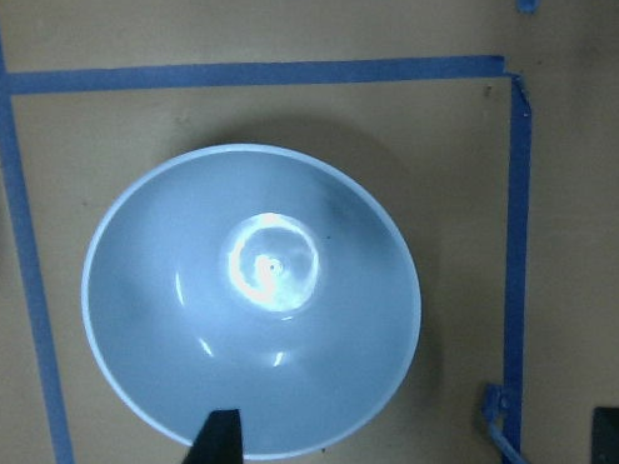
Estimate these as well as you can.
With respect to the fingers, the blue bowl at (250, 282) is located on the left.
In the gripper's forward direction, the gap from the tips to the blue bowl measures 12.6 cm.
